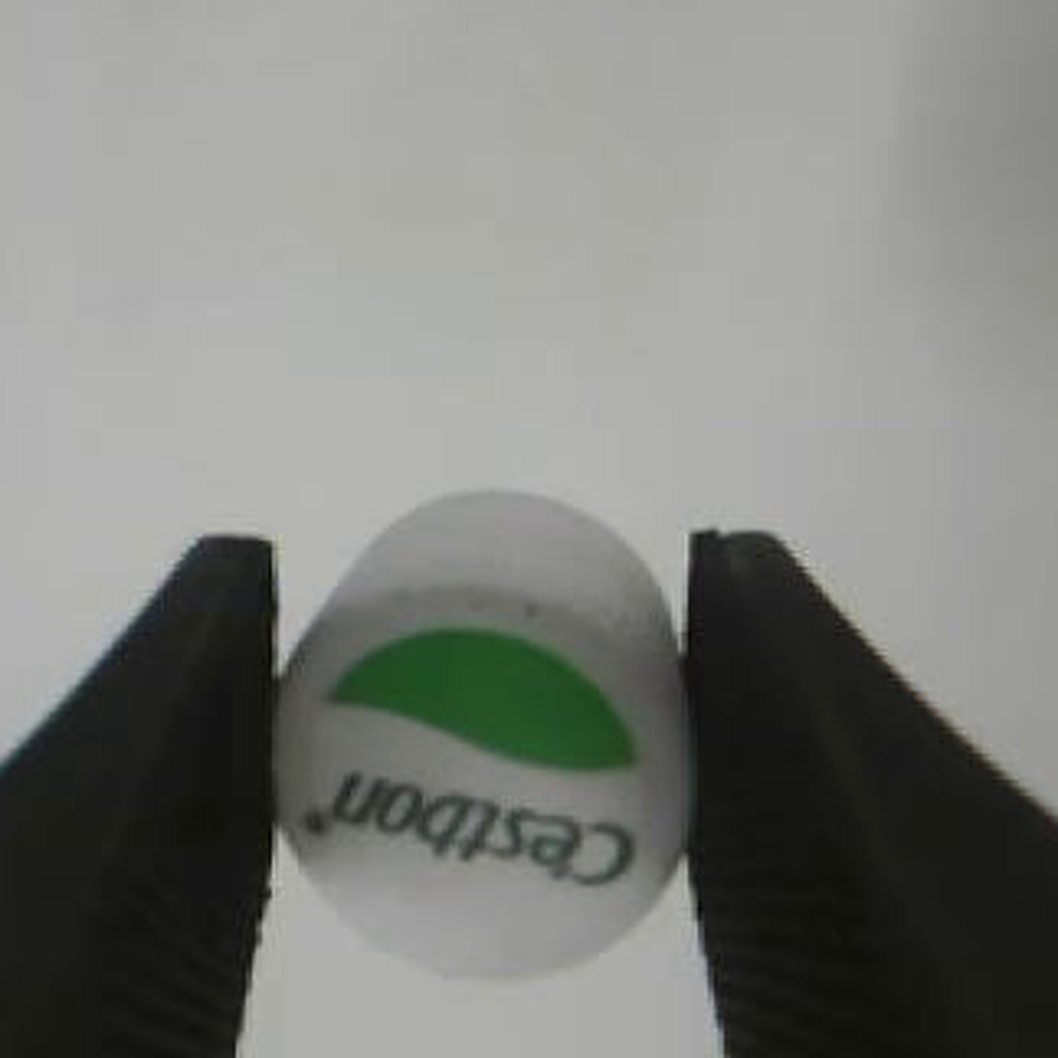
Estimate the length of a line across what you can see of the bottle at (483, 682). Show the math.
Actual size ≈ 3.5 cm
Endpoints: (483, 492), (483, 977)
Size in the image = 977 - 492 = 485 px
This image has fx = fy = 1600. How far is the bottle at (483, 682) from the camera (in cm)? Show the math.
Depth = focal length * actual size / size in the image = 1600 * 3.5 / 485 = 11.5 cm
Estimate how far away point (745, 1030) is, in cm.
10.4
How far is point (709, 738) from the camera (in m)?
0.11
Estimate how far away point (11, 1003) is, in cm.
6.5
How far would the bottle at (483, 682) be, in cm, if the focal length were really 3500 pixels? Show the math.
Depth = focal length * actual size / size in the image = 3500 * 3.5 / 485 = 25.3 cm
